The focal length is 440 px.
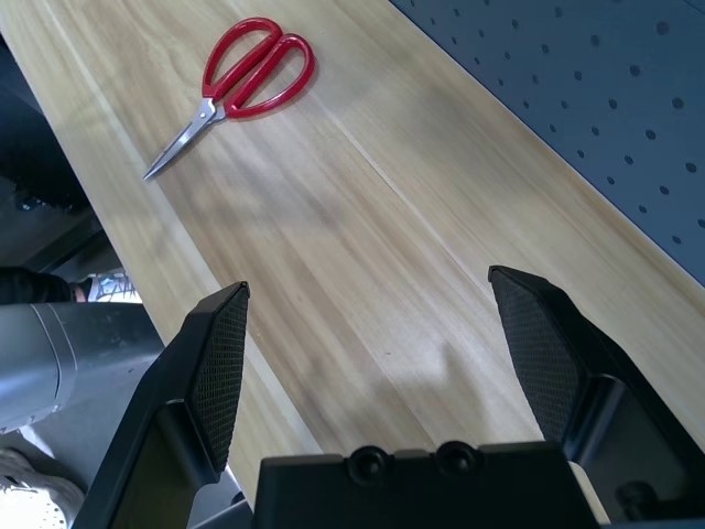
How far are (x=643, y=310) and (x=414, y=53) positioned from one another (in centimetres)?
23.8

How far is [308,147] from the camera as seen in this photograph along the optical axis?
32.4 cm

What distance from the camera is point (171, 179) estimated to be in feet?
1.113

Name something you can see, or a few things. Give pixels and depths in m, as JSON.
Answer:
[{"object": "red-handled scissors", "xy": [234, 87], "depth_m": 0.353}]

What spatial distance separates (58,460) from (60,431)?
61 mm

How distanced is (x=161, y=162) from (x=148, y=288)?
0.101 m

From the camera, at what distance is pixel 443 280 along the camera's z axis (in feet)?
0.917

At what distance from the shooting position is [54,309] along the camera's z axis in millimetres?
379

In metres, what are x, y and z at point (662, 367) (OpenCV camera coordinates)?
(0.179, 0.059, 0.243)

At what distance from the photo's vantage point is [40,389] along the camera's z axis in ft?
1.127

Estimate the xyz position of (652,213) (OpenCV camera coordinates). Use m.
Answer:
(0.176, -0.029, 0.248)

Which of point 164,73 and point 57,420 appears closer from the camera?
point 164,73

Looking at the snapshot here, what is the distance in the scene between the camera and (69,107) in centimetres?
37.7

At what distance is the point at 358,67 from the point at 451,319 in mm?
205

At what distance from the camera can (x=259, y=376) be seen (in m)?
0.286

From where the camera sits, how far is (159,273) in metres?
0.318

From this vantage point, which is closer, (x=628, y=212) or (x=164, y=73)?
(x=628, y=212)

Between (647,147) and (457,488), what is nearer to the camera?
(457,488)
